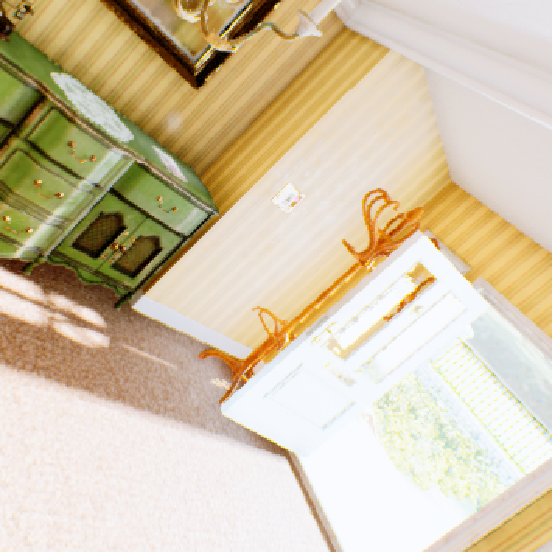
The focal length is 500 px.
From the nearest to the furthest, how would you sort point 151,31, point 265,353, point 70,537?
point 70,537 < point 151,31 < point 265,353

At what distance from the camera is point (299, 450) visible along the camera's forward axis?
4756 mm

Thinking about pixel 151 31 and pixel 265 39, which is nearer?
pixel 151 31

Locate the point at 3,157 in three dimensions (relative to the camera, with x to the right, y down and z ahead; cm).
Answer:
(-166, -72, 280)

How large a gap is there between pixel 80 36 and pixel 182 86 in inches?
34.9

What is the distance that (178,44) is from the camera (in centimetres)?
361

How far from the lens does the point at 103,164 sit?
3055 millimetres

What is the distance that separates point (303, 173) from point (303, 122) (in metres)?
0.43

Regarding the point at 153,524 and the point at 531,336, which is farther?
the point at 531,336

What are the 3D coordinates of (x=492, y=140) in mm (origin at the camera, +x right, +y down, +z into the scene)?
(1593, -1033, 3814)

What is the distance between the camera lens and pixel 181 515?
3.09m

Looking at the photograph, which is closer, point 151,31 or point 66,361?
point 66,361

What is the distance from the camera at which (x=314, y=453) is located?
5258 mm

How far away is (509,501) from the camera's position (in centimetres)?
376

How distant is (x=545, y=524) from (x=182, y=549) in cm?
237

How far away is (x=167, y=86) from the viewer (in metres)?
3.81

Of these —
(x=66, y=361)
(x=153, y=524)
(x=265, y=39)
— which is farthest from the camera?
(x=265, y=39)

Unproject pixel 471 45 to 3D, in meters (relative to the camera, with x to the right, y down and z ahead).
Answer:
(1.22, -1.46, 3.13)

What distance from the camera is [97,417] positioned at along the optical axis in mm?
3050

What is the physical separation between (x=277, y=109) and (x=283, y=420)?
8.78ft

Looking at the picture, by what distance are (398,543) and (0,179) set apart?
4.91m

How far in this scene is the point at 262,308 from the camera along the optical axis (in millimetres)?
4566

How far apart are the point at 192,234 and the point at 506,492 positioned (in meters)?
2.87
